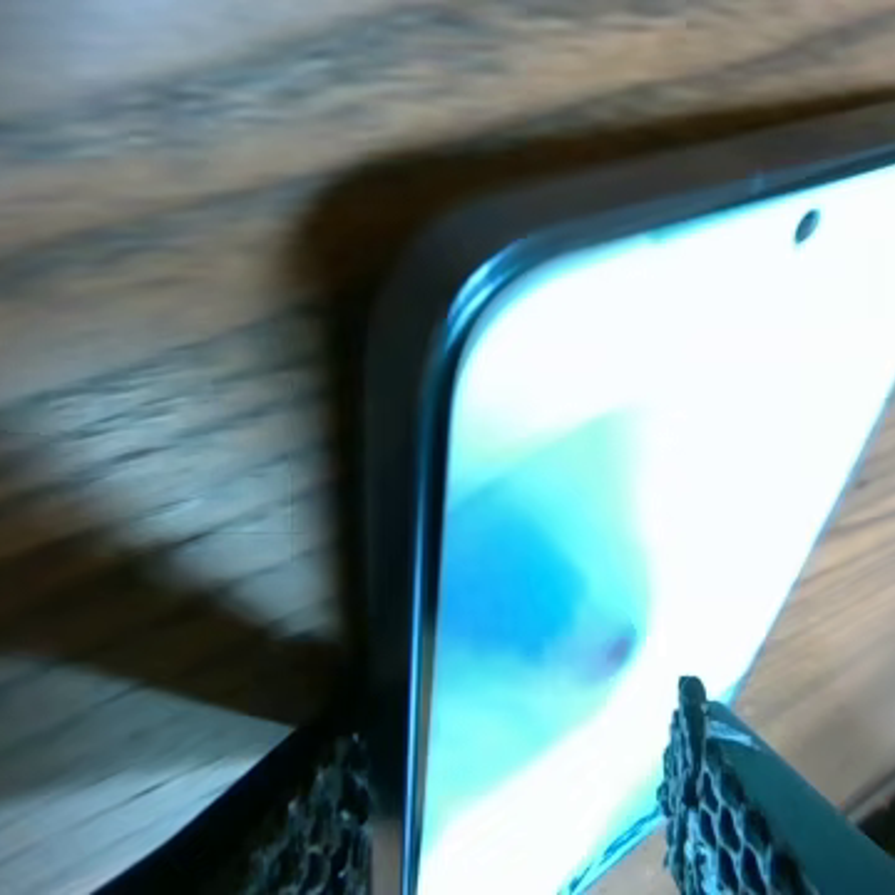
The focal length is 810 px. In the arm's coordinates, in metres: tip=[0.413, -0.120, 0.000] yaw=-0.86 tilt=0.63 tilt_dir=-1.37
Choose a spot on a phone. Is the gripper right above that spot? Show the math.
Phone: pixel (652, 321)
Where the gripper would land: (508, 715)
Gap right in the image ≈ 0.015 m
Gap up in the image ≈ 0.051 m
Image right, in the arm's axes = (cos(yaw), sin(yaw)) = (cos(-0.86), sin(-0.86)) = (0.652, -0.758)
Image up, in the arm's axes = (-sin(yaw), cos(yaw)) = (0.758, 0.652)
Move = gap right * image right + gap up * image up = 0.015 * (0.652, -0.758) + 0.051 * (0.758, 0.652) = (0.048, 0.022) m
New position = tip + move = (0.413, -0.120) + (0.048, 0.022) = (0.461, -0.098) m
Length of the move = sqrt(0.048^2 + 0.022^2) = 0.053 m
Lined up (within 0.02 m)? 0.053 >= 0.02, so no
